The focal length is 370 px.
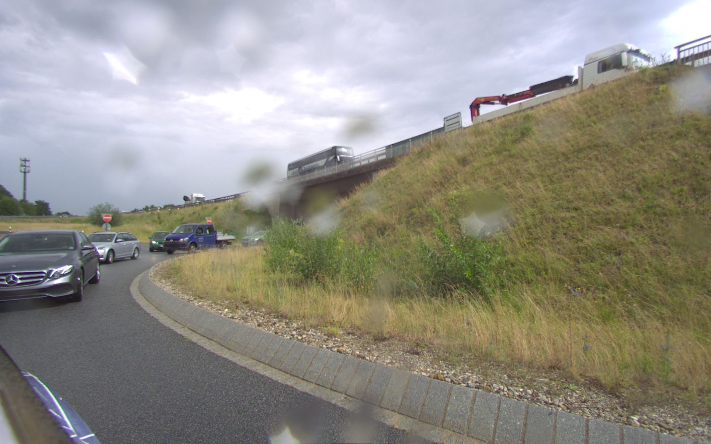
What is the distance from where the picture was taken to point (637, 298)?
17.8ft

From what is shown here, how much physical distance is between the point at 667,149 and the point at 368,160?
2348 centimetres

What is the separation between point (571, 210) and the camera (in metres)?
7.97

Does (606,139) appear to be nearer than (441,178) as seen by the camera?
Yes

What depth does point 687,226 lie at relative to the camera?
248 inches

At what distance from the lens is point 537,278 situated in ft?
21.7

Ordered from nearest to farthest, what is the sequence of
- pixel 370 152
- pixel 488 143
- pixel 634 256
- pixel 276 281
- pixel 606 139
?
pixel 634 256 → pixel 276 281 → pixel 606 139 → pixel 488 143 → pixel 370 152

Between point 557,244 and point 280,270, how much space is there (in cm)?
614

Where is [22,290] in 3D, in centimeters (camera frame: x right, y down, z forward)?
(-599, 124, 675)

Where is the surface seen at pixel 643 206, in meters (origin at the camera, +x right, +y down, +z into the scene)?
(5.59, -0.27, 7.05)

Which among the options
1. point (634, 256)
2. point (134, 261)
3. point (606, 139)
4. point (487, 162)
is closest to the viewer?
point (634, 256)

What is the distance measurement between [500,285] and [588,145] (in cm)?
607

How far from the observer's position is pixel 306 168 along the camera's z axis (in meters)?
46.1

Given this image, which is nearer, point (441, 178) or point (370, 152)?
point (441, 178)

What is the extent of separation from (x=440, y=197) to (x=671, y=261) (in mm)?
7086

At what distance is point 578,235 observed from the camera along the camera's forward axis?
7.11 meters

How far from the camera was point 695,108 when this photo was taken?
30.6 feet

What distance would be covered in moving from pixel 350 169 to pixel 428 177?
18.5 meters

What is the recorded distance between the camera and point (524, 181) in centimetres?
1048

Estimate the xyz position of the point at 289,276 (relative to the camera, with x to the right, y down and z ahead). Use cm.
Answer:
(-149, 134, 906)

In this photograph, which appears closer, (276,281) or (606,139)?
(276,281)

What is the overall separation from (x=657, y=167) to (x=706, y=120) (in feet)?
7.36

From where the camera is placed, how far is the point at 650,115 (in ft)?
32.4
